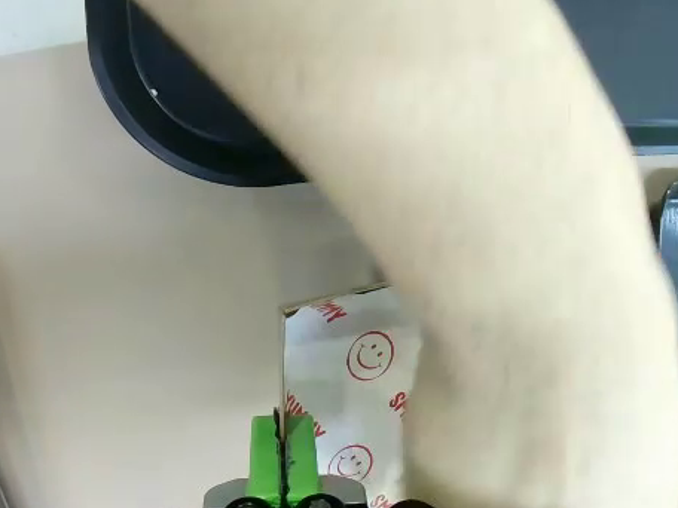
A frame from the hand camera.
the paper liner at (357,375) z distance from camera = 6.4 inches.
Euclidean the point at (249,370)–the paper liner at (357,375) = 7.0 inches.
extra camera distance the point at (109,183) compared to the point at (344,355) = 4.9 inches.
